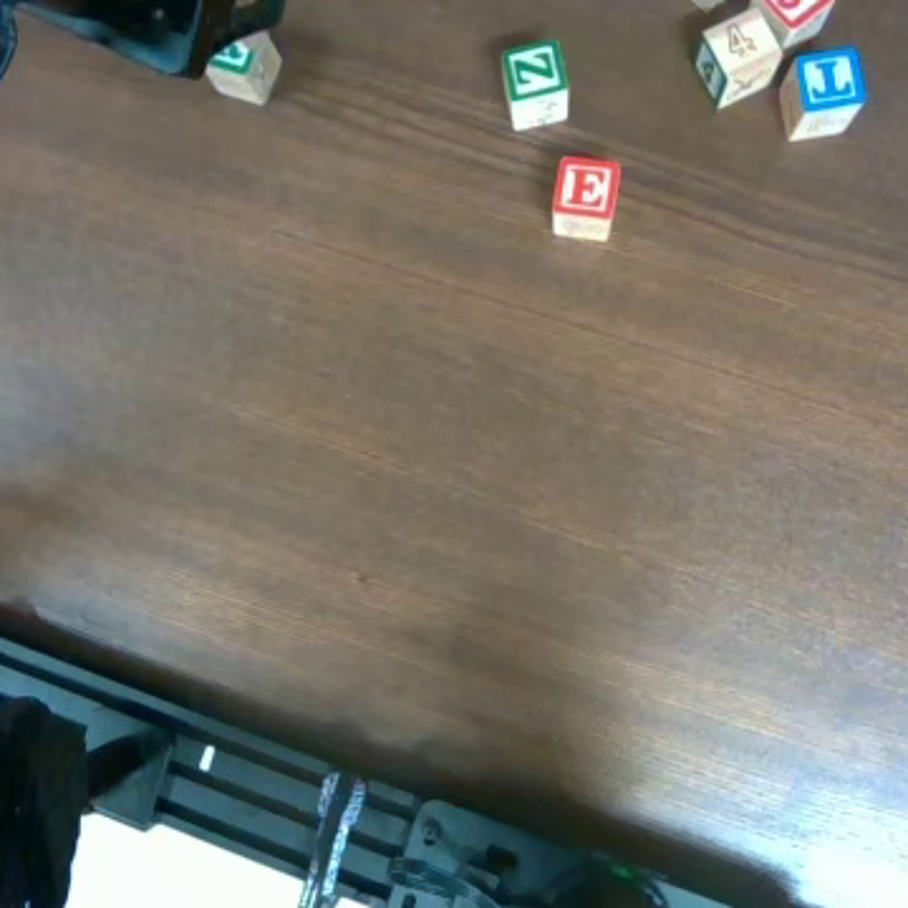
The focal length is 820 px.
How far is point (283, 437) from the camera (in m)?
0.447
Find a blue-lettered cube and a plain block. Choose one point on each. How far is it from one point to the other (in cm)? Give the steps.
Blue-lettered cube: at (820, 92), depth ≈ 40.5 cm
Plain block: at (737, 54), depth ≈ 41.2 cm
Difference across the image ≈ 4.5 cm
Depth difference = 41.2 − 40.5 = 0.7 cm
Total distance = √(difference across the image² + depth difference²) = √(4.5² + 0.7²) = 4.6 cm
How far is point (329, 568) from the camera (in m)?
0.436
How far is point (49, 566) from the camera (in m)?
0.453
